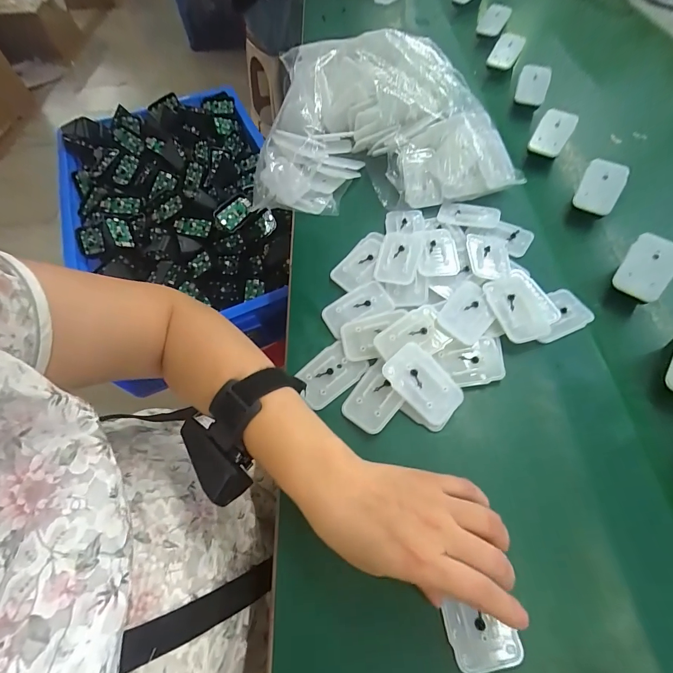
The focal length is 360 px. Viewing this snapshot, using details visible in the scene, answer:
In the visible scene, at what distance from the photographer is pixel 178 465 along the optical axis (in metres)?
0.346

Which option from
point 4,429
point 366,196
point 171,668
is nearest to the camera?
point 4,429

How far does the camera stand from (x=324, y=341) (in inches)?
14.09

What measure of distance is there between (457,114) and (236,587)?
52.3cm

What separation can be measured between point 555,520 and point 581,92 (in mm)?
904

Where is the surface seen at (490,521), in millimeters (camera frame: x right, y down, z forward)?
(98, 118, 228)

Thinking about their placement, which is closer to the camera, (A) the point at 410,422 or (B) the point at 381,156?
(A) the point at 410,422

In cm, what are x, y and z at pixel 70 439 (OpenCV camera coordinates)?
(-14.9, 5.8, 20.1)

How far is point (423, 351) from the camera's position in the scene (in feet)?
1.061

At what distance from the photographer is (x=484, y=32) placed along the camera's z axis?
1.914ft

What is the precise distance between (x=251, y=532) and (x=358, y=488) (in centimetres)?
17.6

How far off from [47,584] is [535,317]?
1.284 ft

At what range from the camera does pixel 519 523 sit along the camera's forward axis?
0.929ft

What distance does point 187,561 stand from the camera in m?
0.282

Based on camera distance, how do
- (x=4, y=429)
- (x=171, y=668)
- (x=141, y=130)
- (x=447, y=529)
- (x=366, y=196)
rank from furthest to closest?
1. (x=141, y=130)
2. (x=366, y=196)
3. (x=171, y=668)
4. (x=447, y=529)
5. (x=4, y=429)

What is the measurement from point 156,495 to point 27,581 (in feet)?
0.425

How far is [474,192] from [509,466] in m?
0.304

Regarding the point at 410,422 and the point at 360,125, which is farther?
the point at 360,125

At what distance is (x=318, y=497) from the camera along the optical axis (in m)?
0.231

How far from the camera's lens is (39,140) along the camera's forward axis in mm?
1432

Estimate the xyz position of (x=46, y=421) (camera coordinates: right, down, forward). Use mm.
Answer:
(-153, 45, 188)

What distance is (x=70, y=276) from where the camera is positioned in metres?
0.244

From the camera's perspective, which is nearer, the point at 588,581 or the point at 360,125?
the point at 588,581
